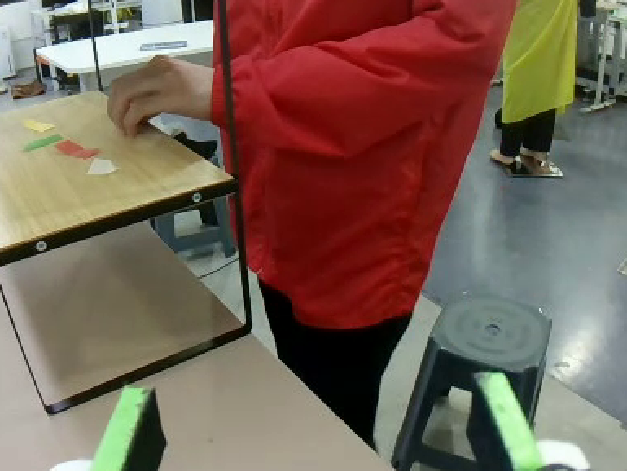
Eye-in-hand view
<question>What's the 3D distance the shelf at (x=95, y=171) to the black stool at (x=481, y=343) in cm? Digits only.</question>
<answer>95.9</answer>
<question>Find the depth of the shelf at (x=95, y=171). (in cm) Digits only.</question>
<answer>50.1</answer>
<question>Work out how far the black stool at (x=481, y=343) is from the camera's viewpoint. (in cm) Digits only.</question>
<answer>122.3</answer>
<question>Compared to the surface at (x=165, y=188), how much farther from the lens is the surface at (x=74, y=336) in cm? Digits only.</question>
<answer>8.4</answer>
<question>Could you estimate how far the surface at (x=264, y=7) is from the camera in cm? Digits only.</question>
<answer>57.4</answer>
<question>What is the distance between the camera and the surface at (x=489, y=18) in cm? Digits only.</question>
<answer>46.1</answer>
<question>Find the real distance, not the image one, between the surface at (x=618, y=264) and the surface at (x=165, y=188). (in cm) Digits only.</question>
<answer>224.4</answer>
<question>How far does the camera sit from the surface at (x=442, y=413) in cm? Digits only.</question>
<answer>146.7</answer>
